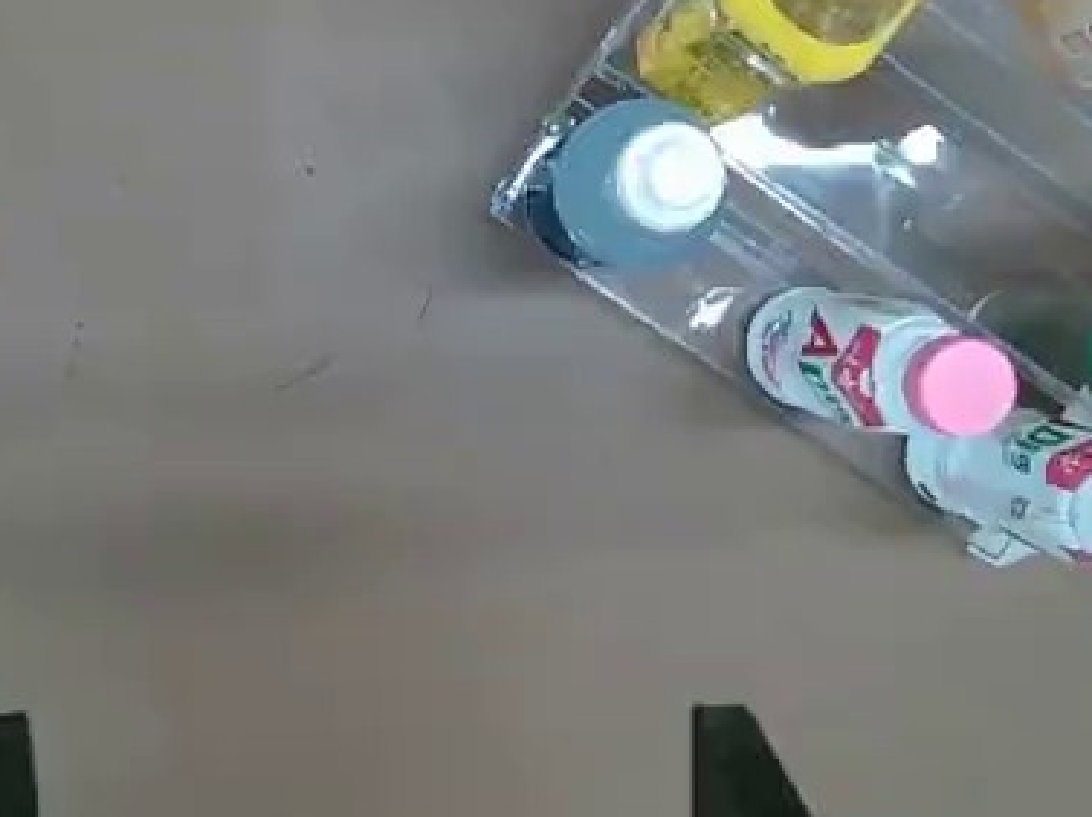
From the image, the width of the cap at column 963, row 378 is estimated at 0.042 m.
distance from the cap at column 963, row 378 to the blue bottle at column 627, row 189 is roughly 0.155 m
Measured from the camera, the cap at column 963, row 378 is 0.435 m away.
